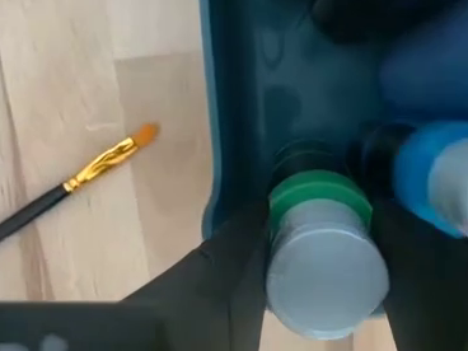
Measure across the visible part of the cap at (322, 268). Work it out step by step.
Physical size ≈ 2.6 cm
Edge pixels: (277, 314), (363, 228)
Size in the image = √((363 − 277)² + (314 − 228)²) = 122 px
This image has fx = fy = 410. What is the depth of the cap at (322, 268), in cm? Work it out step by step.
Distance = focal length × physical size / size in the image = 410 × 2.6 / 122 = 8.7 cm
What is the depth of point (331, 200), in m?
0.104
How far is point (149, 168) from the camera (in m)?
0.187
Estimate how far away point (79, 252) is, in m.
0.189
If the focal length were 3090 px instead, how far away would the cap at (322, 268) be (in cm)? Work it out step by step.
Distance = focal length × physical size / size in the image = 3090 × 2.6 / 122 = 65.9 cm
